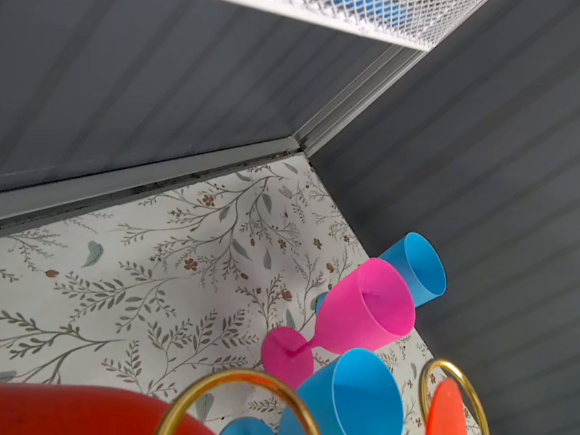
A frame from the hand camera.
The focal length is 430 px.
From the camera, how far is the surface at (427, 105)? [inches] 27.7 in
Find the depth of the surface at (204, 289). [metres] 0.523 m
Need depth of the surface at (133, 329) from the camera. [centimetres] 45.6 cm
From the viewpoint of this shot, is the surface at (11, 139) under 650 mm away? Yes
